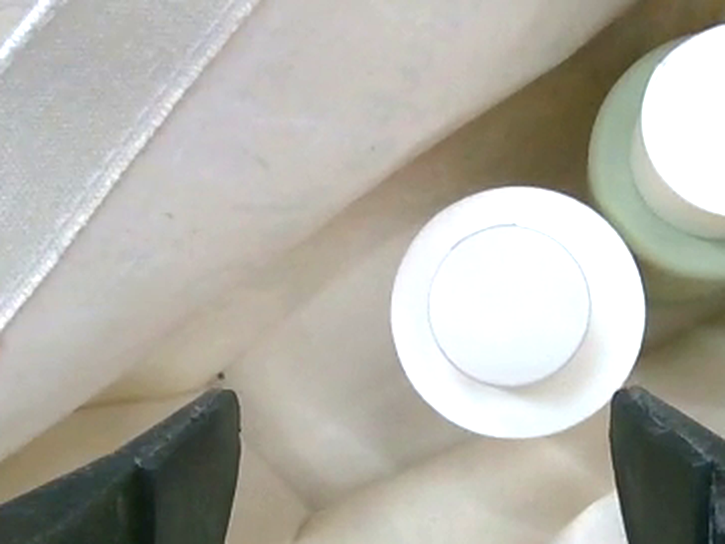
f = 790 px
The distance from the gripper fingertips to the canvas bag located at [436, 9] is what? 8.8 centimeters
